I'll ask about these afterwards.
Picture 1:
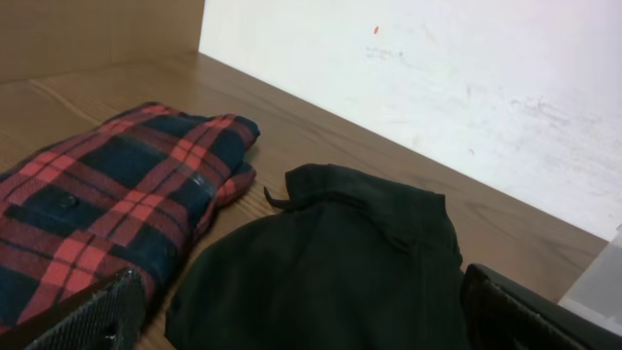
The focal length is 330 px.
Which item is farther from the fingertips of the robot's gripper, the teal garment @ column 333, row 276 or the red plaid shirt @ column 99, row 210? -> The red plaid shirt
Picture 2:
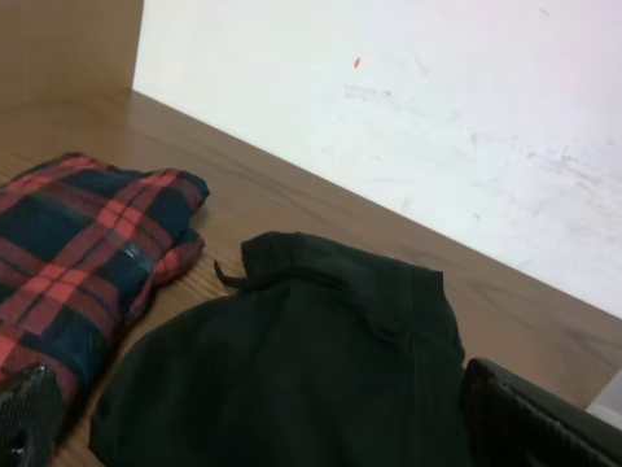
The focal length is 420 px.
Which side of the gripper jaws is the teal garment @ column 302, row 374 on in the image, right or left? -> Right
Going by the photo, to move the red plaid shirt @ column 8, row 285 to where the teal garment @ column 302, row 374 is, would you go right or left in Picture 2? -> Right
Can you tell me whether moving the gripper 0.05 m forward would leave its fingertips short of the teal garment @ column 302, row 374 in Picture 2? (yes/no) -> Yes
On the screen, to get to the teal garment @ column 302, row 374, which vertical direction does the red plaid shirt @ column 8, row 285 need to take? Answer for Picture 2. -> Down
